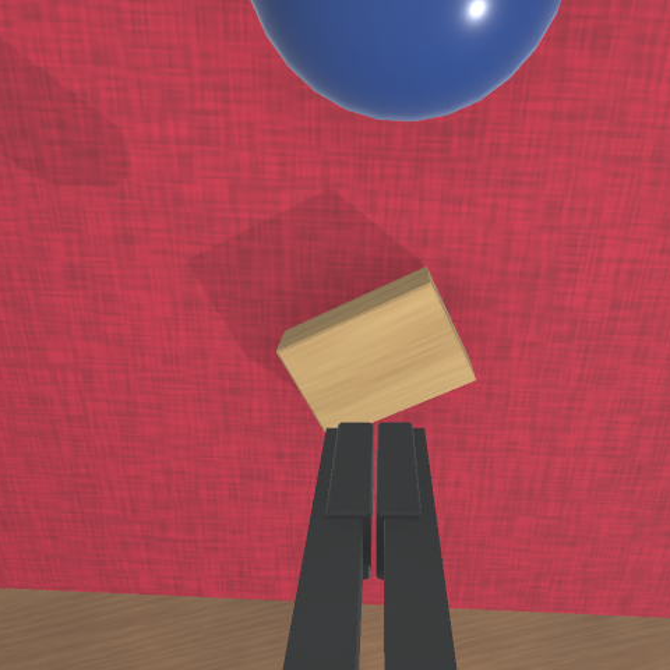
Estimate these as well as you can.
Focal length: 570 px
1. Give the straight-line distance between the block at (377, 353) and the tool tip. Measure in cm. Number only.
3.4
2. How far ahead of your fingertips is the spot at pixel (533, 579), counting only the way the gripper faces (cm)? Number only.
5.1
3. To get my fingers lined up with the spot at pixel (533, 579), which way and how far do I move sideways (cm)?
right by 6.2
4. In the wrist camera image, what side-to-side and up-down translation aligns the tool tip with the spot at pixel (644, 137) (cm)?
right by 7.5; up by 7.4
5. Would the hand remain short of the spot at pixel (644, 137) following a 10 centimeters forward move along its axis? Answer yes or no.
No
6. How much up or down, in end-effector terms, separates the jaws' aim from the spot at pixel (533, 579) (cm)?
down by 9.1
